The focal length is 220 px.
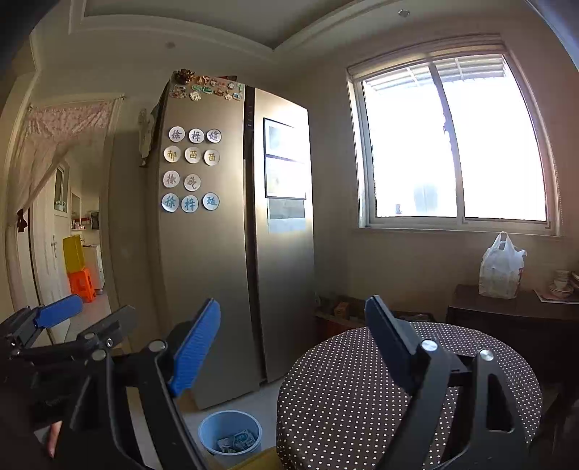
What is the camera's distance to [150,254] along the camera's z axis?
3.659 ft

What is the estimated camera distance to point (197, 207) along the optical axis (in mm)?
907

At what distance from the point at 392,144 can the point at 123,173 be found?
199.6cm

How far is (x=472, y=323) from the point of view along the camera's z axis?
677 millimetres

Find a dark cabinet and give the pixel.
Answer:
(514, 315)

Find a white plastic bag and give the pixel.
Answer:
[501, 268]

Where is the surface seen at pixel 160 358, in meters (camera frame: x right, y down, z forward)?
(-0.052, 0.047, 0.070)

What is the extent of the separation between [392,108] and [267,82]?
1.387 m

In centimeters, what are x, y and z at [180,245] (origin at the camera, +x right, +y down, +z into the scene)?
(-47.0, 1.3, 86.5)

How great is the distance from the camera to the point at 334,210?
1.757m

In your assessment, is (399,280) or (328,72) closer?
(399,280)

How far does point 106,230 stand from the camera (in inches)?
45.22

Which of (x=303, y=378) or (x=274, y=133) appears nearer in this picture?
(x=303, y=378)

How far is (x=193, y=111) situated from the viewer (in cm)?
83.9

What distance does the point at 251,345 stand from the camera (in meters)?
1.122

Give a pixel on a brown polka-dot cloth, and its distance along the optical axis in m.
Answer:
(362, 391), 0.337 m

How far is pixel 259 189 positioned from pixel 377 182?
3.251ft

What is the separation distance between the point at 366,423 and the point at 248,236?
3.214ft

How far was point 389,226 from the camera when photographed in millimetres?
1479

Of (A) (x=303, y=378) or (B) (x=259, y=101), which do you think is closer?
(A) (x=303, y=378)
